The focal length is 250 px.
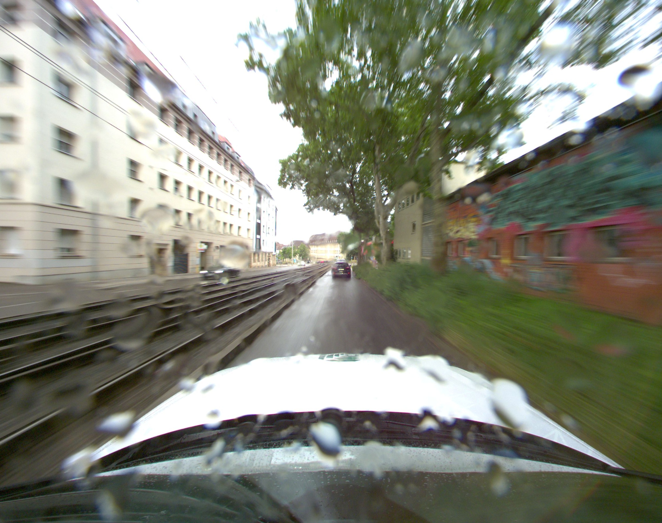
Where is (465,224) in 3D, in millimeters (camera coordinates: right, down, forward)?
(6818, -1825, 12972)

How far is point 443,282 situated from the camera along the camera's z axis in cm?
533

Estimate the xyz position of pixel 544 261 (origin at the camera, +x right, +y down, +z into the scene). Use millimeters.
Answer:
(6712, 30, 7960)

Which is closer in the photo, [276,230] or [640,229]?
[640,229]

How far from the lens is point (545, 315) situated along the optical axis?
3029mm

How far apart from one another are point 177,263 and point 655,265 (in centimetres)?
3052

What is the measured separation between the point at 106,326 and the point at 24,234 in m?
14.2

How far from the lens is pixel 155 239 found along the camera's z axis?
71.7 ft

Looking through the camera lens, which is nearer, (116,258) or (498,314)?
(498,314)

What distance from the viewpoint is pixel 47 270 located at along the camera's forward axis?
1379 centimetres

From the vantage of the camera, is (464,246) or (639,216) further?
(464,246)

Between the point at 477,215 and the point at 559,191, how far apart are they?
14.5ft

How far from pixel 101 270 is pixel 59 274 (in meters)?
2.53

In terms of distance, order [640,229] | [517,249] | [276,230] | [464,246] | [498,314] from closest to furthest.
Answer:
[498,314]
[640,229]
[517,249]
[464,246]
[276,230]

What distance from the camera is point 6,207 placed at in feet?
43.7

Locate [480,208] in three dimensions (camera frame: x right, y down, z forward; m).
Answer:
(6.80, -2.38, 11.64)

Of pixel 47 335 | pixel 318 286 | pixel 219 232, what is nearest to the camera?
pixel 47 335

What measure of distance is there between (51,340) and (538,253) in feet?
41.5

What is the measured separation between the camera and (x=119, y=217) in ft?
59.8

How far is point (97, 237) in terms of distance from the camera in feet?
54.6

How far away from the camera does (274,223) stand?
219ft

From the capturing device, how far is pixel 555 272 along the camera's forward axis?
24.7 ft

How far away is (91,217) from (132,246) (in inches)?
159
